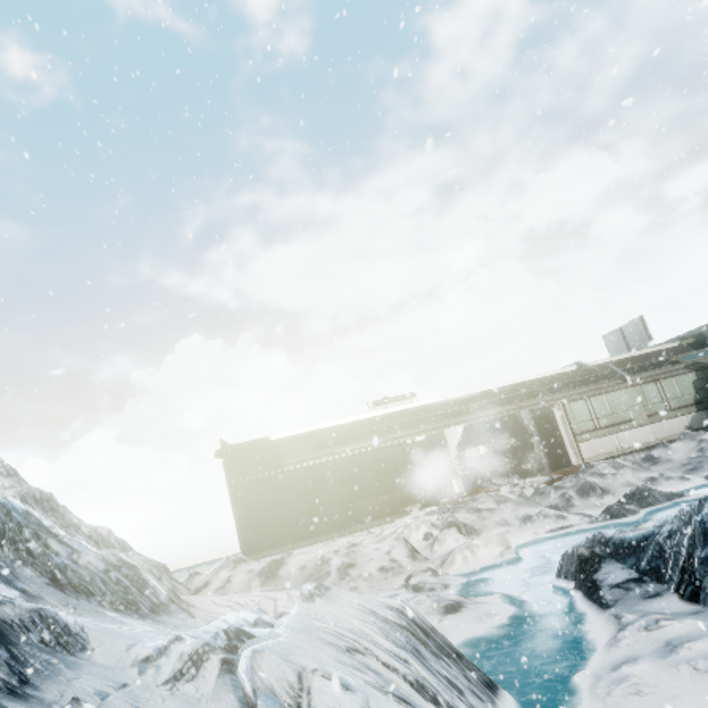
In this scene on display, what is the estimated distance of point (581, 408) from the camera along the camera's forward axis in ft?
73.3

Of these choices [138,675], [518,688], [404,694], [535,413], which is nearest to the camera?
[404,694]

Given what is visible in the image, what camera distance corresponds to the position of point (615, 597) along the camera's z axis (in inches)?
285

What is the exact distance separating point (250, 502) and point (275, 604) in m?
8.31

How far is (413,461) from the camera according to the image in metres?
20.5

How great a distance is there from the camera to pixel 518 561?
39.6ft

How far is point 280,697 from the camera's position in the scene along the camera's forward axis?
3974 millimetres

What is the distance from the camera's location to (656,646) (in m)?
5.50

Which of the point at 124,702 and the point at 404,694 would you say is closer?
the point at 404,694

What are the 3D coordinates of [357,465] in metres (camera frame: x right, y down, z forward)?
(0.10, 4.51, 19.71)

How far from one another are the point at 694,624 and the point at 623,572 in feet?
7.17

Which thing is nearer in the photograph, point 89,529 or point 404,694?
point 404,694

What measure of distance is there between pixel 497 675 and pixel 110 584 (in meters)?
5.92

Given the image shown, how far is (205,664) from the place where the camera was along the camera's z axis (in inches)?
207

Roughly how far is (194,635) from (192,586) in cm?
965

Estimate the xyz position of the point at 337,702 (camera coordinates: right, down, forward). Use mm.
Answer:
(-141, 2827, 3920)

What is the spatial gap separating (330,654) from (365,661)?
1.26 ft

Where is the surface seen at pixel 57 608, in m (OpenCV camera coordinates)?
(-3.85, 3.34, 6.17)

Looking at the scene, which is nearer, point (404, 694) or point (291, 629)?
point (404, 694)

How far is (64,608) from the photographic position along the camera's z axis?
678 cm

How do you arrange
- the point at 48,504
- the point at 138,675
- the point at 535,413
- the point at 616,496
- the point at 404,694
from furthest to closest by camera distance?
the point at 535,413 → the point at 616,496 → the point at 48,504 → the point at 138,675 → the point at 404,694

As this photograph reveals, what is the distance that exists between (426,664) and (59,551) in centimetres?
648

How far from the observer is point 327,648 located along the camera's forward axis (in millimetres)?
4695
